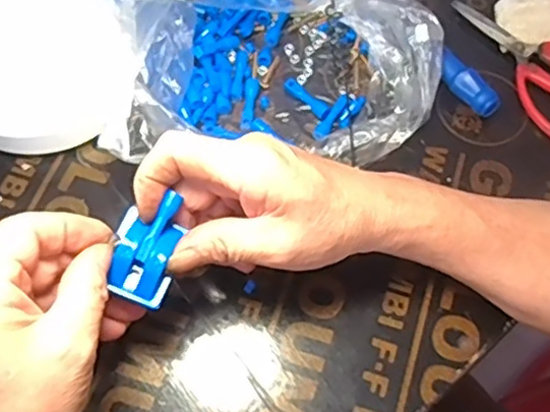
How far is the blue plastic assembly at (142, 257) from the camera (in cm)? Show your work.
Edge pixels: (170, 190), (136, 304)
Actual span ≈ 6.0 cm
Apparent span = √((170 - 136)² + (304 - 190)²) = 119 px
Focal length ≈ 640 px
Depth = focal length · actual span / apparent span = 640 · 6.0 / 119 = 32.3 cm
